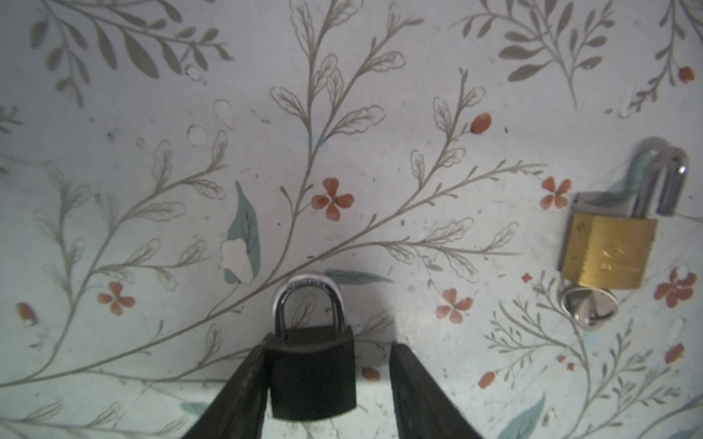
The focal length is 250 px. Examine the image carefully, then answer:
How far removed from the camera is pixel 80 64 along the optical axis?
78 mm

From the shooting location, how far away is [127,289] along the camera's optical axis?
91 millimetres

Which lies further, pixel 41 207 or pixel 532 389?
pixel 532 389

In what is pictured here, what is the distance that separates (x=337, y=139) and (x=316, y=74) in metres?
0.021

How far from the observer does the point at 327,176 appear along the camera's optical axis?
0.087 meters

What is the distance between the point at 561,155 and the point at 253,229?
11.5 centimetres

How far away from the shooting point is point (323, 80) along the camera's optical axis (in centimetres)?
8.2

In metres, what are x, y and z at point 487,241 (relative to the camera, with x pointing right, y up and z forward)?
(0.060, -0.009, 0.094)

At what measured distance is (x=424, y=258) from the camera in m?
0.094

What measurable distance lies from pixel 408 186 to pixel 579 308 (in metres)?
0.087

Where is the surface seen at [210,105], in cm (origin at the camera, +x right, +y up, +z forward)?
(-4.0, 3.5, 8.2)

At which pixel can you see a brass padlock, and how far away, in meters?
[608, 254], 0.086 meters

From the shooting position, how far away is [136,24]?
0.077 meters

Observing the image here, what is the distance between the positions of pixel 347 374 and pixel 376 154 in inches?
2.89

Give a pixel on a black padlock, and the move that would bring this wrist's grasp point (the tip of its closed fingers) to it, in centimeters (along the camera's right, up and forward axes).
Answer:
(311, 376), offset (-0.5, 0.1, -1.2)

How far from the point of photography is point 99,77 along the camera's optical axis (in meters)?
0.079

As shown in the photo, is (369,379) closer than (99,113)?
No

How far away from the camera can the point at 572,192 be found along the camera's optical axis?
0.092m
